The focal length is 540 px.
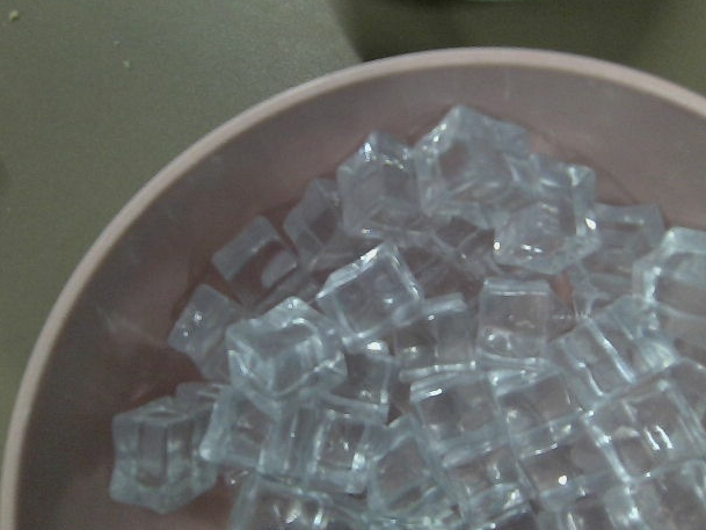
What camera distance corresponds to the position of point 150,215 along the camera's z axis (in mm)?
115

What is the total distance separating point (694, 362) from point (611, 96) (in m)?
0.075

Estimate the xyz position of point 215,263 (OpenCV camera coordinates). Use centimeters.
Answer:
(-3.9, 0.0, 15.0)

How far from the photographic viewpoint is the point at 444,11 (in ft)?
0.686

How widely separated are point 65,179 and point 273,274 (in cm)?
11.5

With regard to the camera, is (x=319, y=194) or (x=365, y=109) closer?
(x=365, y=109)

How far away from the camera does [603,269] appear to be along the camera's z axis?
148mm

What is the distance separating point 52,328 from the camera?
111 mm

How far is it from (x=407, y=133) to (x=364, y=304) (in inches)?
1.89

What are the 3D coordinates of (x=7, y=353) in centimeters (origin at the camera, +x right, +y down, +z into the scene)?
(-13.7, 3.5, 21.3)

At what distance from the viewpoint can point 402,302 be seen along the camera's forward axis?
153 mm

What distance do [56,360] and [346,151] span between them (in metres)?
0.083

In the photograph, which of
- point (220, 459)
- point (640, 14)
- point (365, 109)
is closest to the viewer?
point (365, 109)

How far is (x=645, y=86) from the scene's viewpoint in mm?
110

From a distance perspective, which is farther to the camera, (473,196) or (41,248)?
(41,248)

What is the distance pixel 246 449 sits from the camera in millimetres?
148

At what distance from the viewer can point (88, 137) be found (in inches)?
8.37

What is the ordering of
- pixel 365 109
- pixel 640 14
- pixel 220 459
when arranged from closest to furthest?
1. pixel 365 109
2. pixel 220 459
3. pixel 640 14

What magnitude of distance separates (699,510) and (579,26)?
17.2cm

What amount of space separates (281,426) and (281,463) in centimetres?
1.0

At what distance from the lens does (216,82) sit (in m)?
0.212

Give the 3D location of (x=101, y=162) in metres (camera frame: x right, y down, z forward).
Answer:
(-0.100, -0.040, 0.213)

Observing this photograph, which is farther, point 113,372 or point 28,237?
point 28,237
